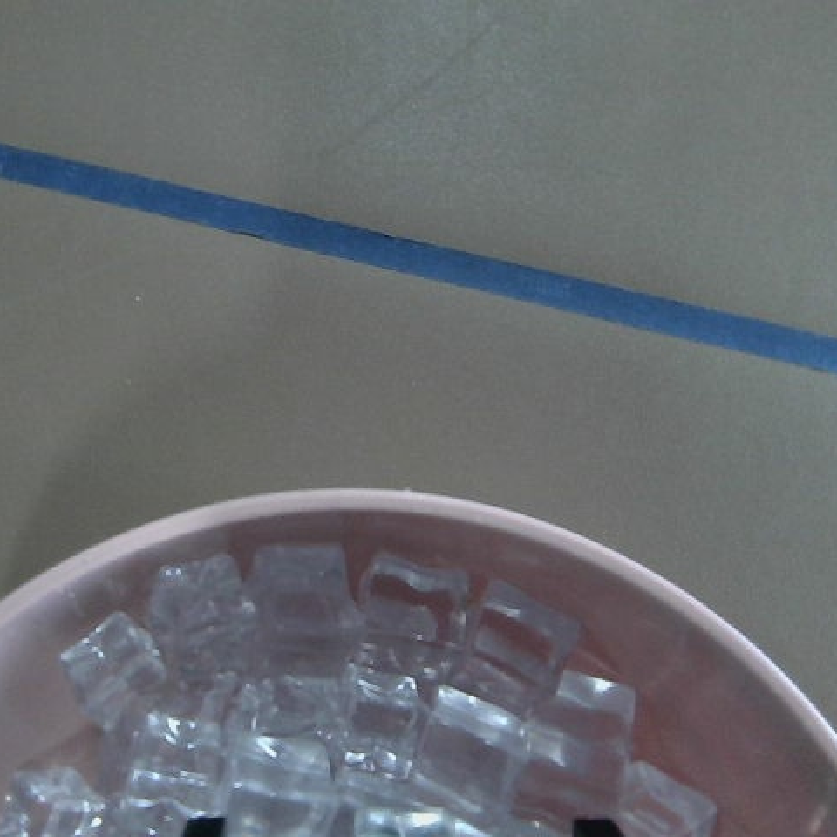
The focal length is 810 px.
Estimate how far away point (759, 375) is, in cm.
23.4
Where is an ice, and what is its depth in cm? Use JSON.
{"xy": [114, 663], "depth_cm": 18.2}
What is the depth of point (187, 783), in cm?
17.9
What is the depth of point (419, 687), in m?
0.186
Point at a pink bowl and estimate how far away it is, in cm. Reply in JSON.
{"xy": [722, 722], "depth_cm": 16.0}
